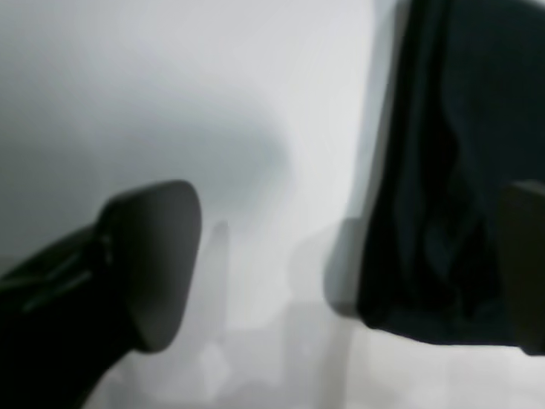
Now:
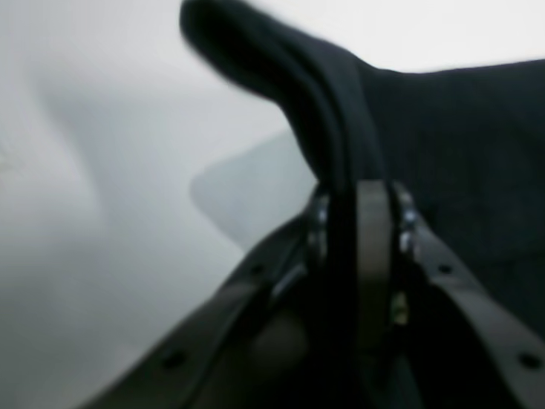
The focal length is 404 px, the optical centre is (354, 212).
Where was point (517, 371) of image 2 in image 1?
on the gripper
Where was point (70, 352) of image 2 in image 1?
[78, 204]
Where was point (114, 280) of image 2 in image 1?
[166, 125]
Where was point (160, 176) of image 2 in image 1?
[262, 3]
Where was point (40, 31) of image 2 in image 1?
out of view
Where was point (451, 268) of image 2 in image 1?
on the gripper
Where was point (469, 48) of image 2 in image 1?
out of view
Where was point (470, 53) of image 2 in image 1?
out of view
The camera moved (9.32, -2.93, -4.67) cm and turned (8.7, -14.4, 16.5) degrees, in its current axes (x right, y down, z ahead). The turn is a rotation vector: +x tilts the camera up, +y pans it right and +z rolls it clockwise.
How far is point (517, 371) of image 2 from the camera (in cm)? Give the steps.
Match in image 1: it moves with the camera, so can't triangulate
Depth ≈ 5.8 cm
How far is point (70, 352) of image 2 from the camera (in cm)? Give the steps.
Match in image 1: (78, 204)
Lens distortion: small
Corrected for the turn = (78, 204) rotated by (-8.7, 14.4, -16.5) degrees = (219, 320)
Disparity in x = 219 - 70 = 149 px
Pixels from centre = 219 - 354 = -135 px
Depth = (focal length * move right - pixels from centre * move ahead) / disparity = (404 * 9.32 - (-135) * (-4.67)) / 149 = (3765.28 - 630.45) / 149 = 3134.83 / 149 = 21.0 cm
